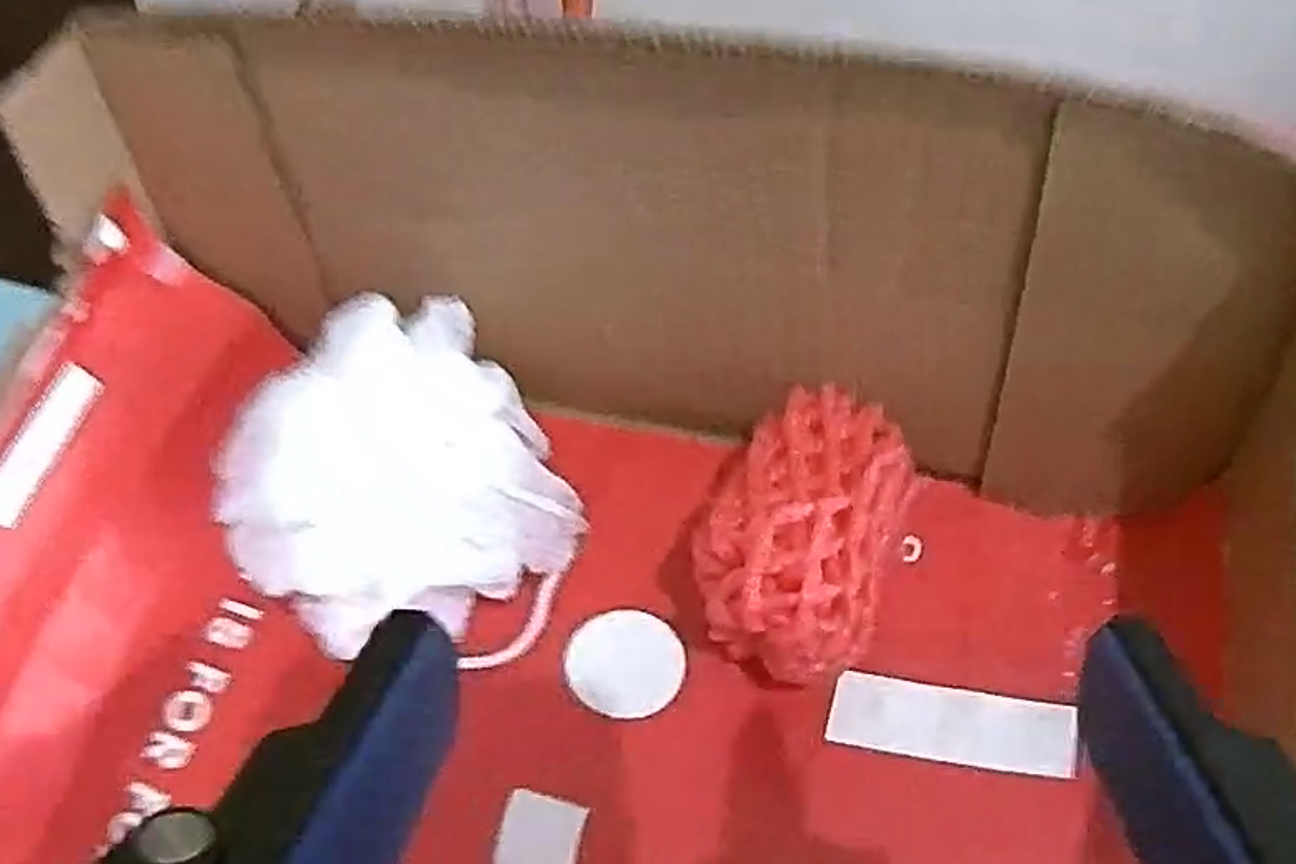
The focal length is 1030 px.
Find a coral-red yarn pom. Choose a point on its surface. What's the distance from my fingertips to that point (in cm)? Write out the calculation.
Where the fingertips would meet: at (772, 644), depth ≈ 12.9 cm
Coral-red yarn pom: at (793, 543), depth ≈ 22.9 cm
Forward = object depth - fingertip depth = 22.9 - 12.9 = 10.0 cm
Right of the fingertips ≈ 0.6 cm
Down from the fingertips ≈ 0.4 cm
Straight-line distance = √(forward² + right² + down²) = √(10.0² + 0.6² + 0.4²) = 10.0 cm
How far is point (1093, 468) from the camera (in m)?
0.27
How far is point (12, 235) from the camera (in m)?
1.27
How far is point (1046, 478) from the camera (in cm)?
28.1
